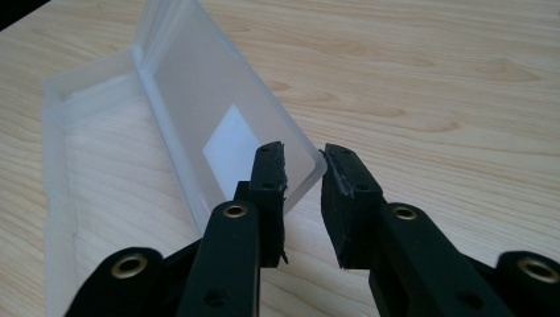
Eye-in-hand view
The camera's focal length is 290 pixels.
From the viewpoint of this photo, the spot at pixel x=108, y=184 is eighteen centimetres away.
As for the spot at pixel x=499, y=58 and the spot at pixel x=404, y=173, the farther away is the spot at pixel x=499, y=58.
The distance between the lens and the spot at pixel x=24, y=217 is eighteen centimetres.
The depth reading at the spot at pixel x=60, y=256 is sixteen centimetres.
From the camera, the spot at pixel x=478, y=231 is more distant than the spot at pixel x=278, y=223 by seven centimetres.
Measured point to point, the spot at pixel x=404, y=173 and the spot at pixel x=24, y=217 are twenty-three centimetres apart.
